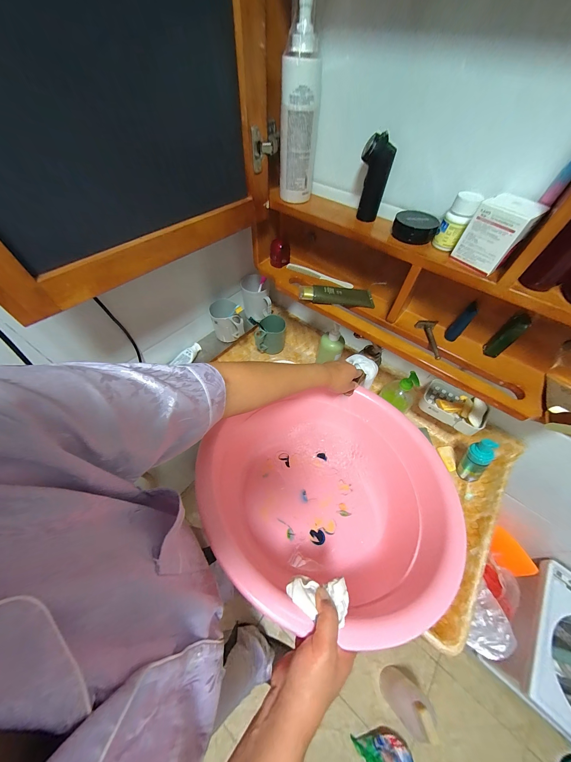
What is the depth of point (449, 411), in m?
0.580
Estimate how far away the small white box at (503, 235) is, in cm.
36.1
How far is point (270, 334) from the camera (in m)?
0.773
